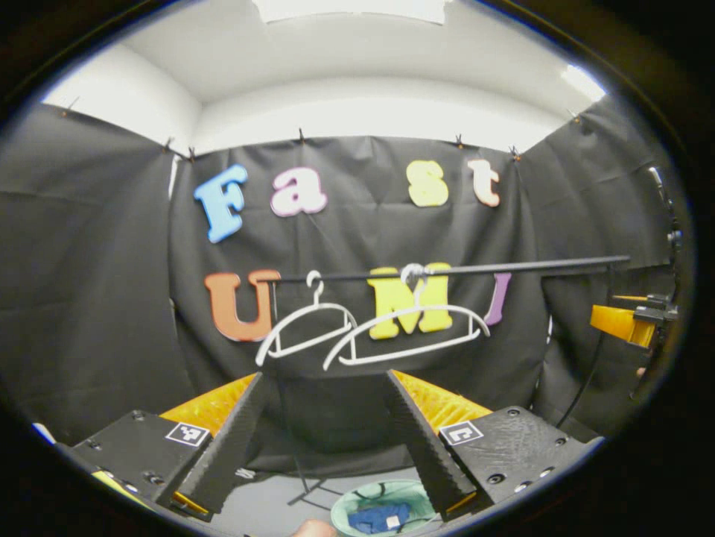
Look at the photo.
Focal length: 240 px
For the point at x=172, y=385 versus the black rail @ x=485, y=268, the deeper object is the point at x=172, y=385.
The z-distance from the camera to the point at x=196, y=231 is 79.4 centimetres.
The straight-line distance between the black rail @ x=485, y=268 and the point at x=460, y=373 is 78.9 centimetres.
